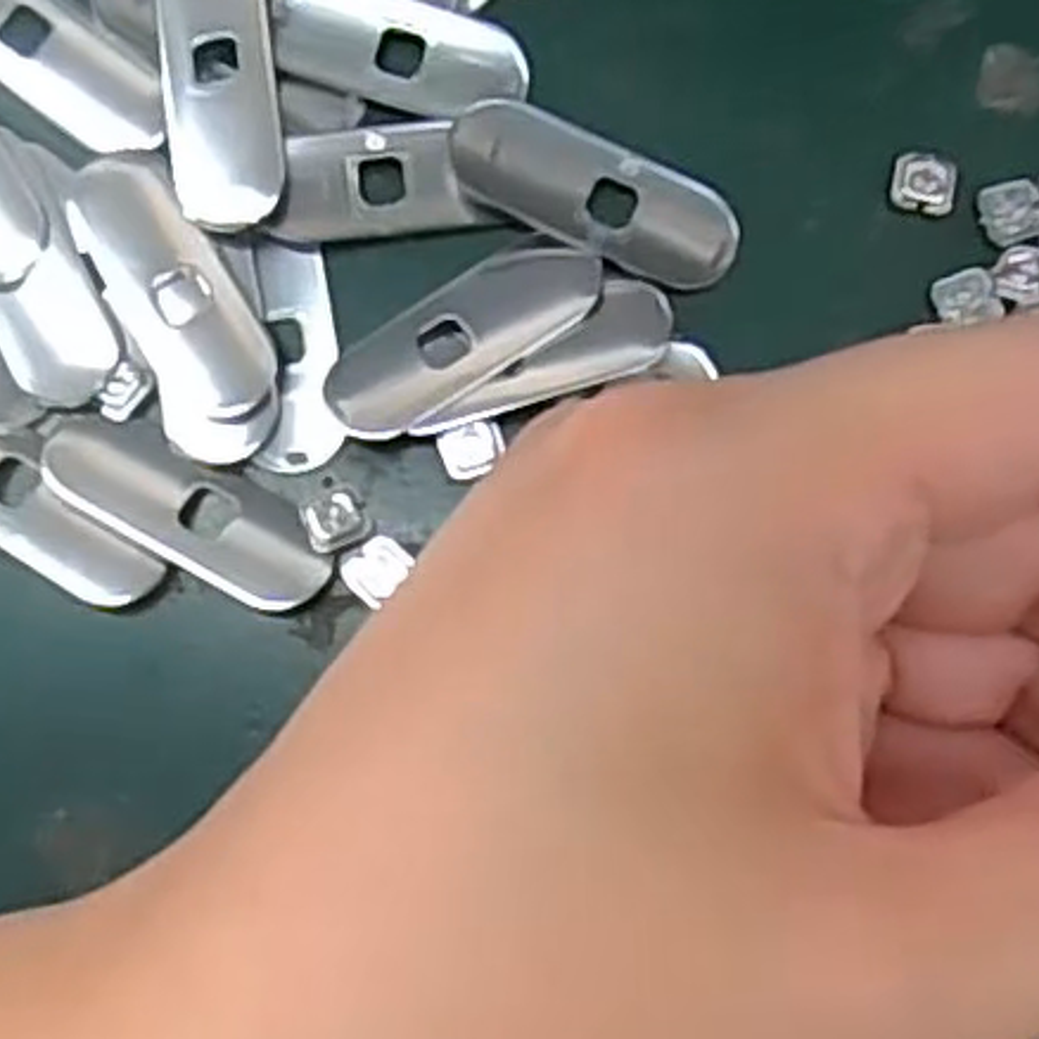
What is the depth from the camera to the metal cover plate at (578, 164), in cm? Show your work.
Opposite edges: (451, 127), (737, 258)
True size across the view: about 5.3 cm
Size in the image = sqrt((737 - 451)^2 + (258 - 127)^2) = 315 px
Focal length: about 1370 px
Depth = focal length * true size / size in the image = 1370 * 5.3 / 315 = 23.1 cm
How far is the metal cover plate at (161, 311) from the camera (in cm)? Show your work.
Opposite edges: (108, 157), (251, 458)
True size across the view: about 5.5 cm
Size in the image = sqrt((251 - 108)^2 + (458 - 157)^2) = 333 px
Depth = focal length * true size / size in the image = 1370 * 5.5 / 333 = 22.6 cm
